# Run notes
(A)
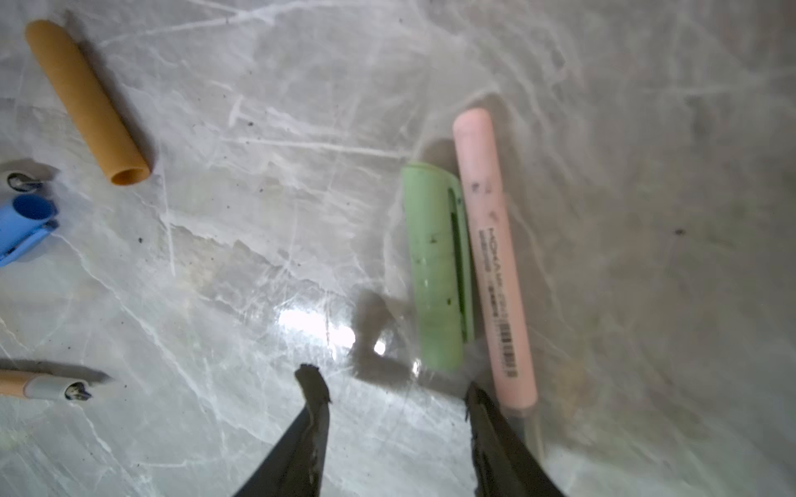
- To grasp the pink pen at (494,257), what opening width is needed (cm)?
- The pink pen at (494,257): about 1.1 centimeters.
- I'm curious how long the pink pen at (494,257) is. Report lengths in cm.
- I'd put the pink pen at (494,257) at 8.2 centimeters.
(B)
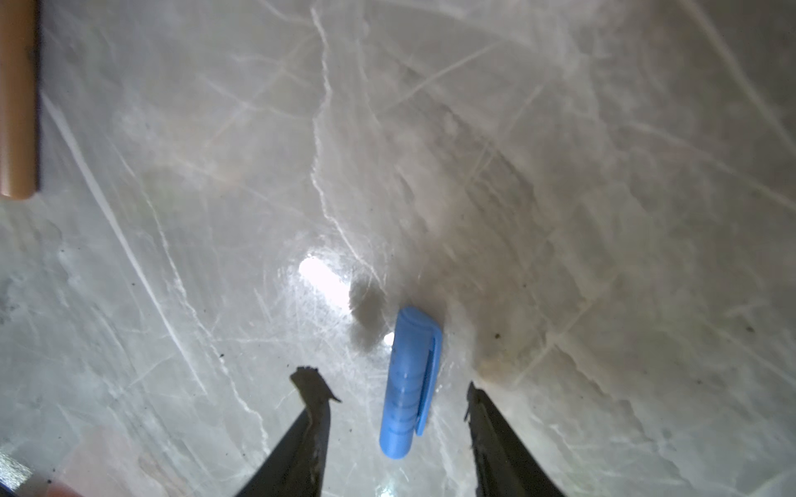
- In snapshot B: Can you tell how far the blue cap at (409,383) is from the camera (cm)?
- The blue cap at (409,383) sits about 9.9 centimeters away.
